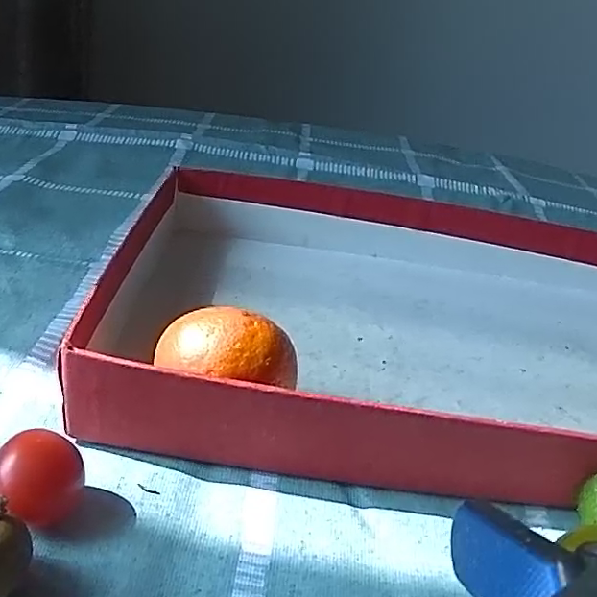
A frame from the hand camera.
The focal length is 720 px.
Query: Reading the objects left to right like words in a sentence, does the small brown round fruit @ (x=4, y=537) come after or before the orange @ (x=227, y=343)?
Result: before
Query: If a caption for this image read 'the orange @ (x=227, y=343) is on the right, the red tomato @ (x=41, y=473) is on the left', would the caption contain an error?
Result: no
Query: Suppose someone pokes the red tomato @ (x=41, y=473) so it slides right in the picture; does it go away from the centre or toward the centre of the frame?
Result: toward the centre
